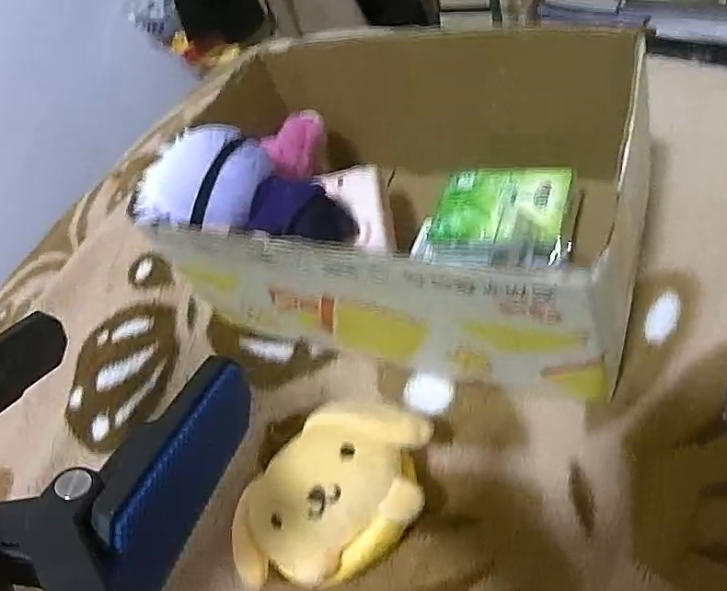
Give the pixel coordinates of a yellow plush dog.
Answer: 328,495
Camera-to-open cardboard box at 399,316 range?
Answer: 9.5 inches or so.
